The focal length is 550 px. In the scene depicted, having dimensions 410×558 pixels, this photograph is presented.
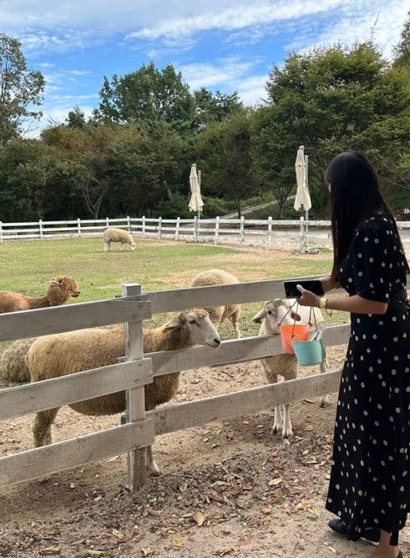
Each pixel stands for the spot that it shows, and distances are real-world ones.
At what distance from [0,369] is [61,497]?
2.97 m

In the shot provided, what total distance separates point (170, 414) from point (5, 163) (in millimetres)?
35644

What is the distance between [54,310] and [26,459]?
0.81m

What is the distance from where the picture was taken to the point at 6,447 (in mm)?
4369

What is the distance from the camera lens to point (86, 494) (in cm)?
355

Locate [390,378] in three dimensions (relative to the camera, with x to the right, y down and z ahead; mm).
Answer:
(847, 451, 2504)

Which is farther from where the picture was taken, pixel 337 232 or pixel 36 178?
pixel 36 178

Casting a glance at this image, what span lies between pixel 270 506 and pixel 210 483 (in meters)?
0.46

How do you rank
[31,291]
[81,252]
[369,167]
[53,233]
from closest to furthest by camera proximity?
1. [369,167]
2. [31,291]
3. [81,252]
4. [53,233]

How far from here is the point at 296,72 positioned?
1282 inches

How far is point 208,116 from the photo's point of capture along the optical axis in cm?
4947

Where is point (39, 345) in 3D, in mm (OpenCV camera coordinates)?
(-1201, 481, 4101)

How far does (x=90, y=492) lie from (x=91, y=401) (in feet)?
1.89

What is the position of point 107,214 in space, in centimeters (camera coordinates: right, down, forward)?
(-712, -474, 4038)

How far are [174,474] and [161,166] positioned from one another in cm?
3642

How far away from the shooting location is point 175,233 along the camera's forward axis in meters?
25.8

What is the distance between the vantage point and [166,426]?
11.7 feet

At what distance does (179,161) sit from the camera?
40184 mm

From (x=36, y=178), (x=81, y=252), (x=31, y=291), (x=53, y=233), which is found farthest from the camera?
(x=36, y=178)

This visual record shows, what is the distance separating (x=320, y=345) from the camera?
340 centimetres

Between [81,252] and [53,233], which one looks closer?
[81,252]

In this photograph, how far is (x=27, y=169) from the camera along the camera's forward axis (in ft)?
116

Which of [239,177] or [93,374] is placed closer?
[93,374]
